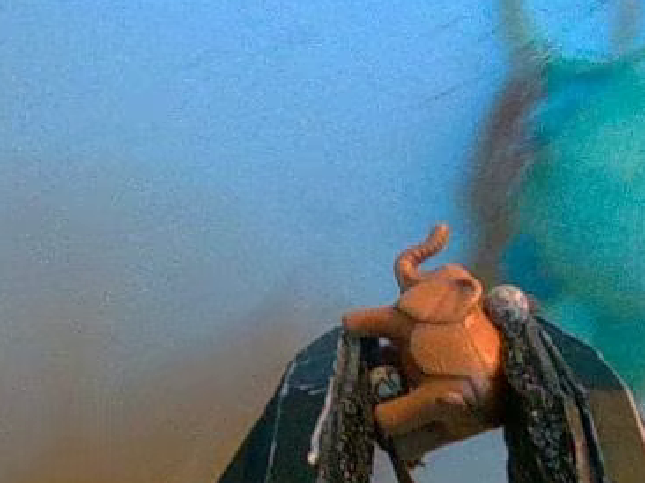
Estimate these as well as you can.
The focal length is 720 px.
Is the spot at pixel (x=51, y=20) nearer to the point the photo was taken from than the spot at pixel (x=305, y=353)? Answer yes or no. No.
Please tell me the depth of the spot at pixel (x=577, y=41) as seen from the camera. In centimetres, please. 17.5 cm.
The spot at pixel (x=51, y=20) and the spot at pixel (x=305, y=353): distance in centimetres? 10.1 cm.
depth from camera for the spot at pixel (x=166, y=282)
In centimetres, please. 18.5 cm.
